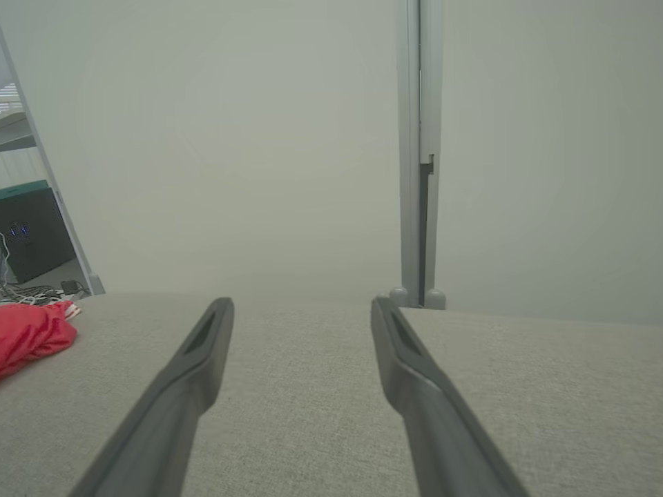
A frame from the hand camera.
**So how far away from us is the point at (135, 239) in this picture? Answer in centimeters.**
Roughly 89.9 centimeters.

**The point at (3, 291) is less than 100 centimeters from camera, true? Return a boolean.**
False

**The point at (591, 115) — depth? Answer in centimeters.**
It's roughly 53.8 centimeters from the lens.

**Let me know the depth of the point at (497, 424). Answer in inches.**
8.9 inches.

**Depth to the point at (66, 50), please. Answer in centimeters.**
It's 75.4 centimeters away.

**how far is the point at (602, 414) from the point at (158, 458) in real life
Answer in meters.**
My estimate is 0.285 meters.

